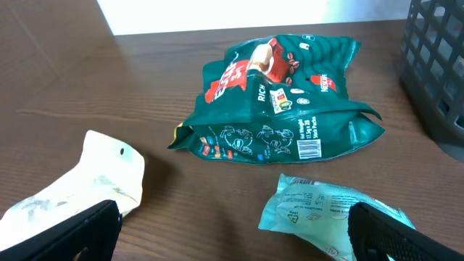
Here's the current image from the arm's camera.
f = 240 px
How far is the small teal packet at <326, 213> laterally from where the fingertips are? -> Right: 0.074 metres
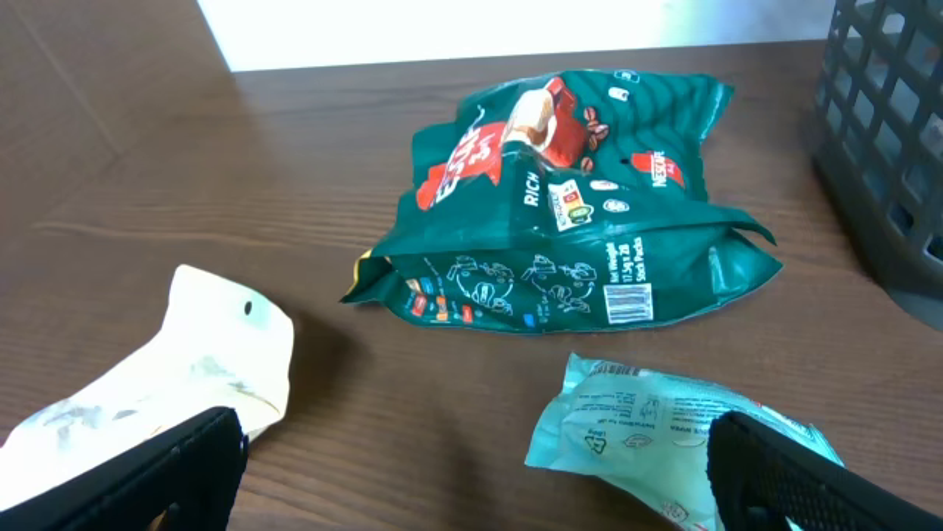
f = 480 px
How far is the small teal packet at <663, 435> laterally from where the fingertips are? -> Right: 0.074 metres
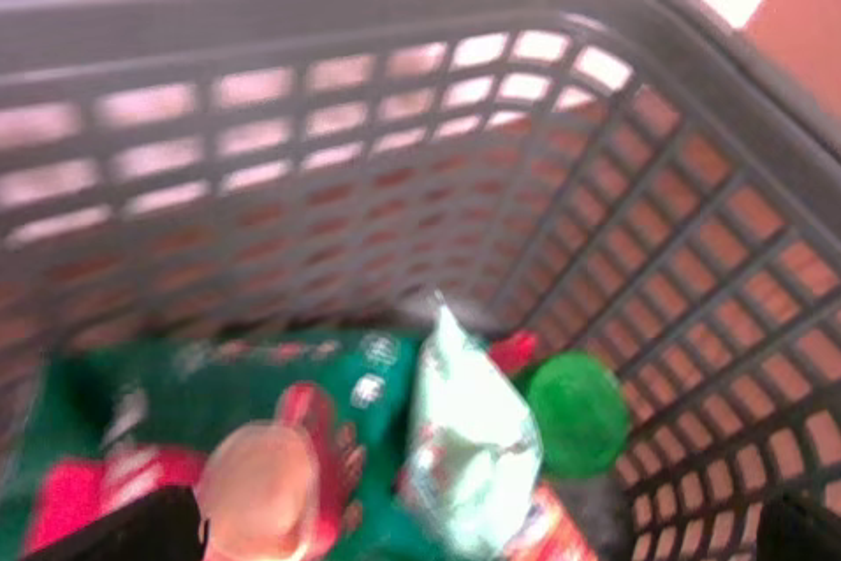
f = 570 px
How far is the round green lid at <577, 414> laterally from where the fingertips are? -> Right: 0.053 metres
